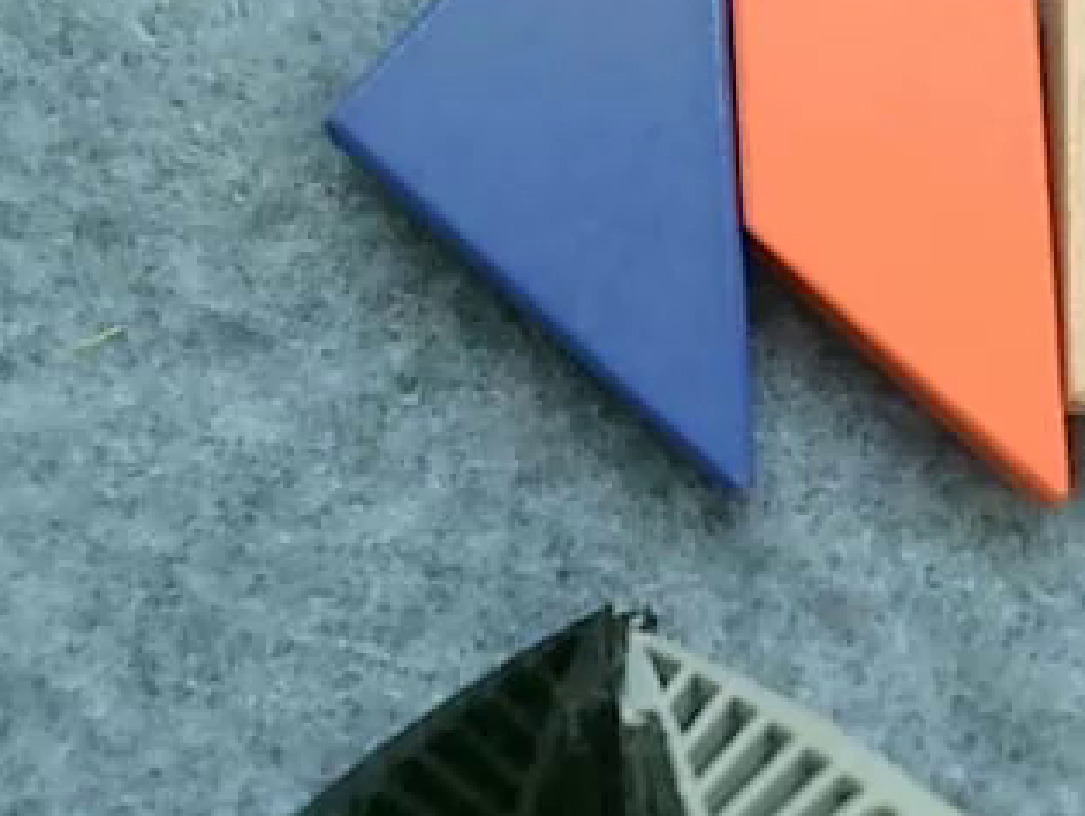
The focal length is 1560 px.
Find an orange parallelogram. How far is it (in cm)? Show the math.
Position in the image: (896, 181)
Edges: (736, 99), (1039, 77)
Size in pixels = √((1039 - 736)² + (99 - 77)²) = 304 px
Actual size ≈ 2.5 cm
Distance from the camera = focal length · actual size / size in pixels = 1560 · 2.5 / 304 = 12.8 cm
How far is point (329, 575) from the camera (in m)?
0.13
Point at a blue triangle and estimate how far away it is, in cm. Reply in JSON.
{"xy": [551, 112], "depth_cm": 12.7}
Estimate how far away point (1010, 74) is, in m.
0.13
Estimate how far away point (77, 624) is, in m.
0.13
